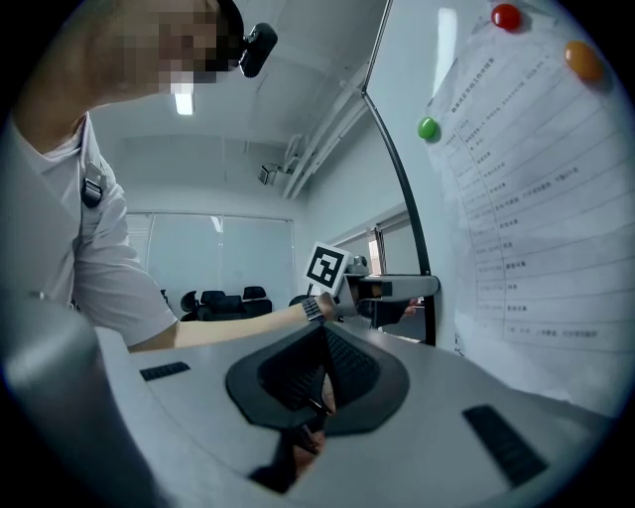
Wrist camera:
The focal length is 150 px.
quick check: the spot at 319,213 or the spot at 438,228 closer to cam? Tell me briefly. -> The nearer one is the spot at 438,228.
distance from camera to the spot at 287,264 in feet? Tell me briefly. -> 8.0 ft or so.
What's the camera's distance to the spot at 212,184 in feet? Tell me briefly. -> Close to 6.9 ft.
Now determine: the spot at 344,200 or the spot at 268,236, which is farther from the camera? Tell me briefly. -> The spot at 268,236 is deeper.
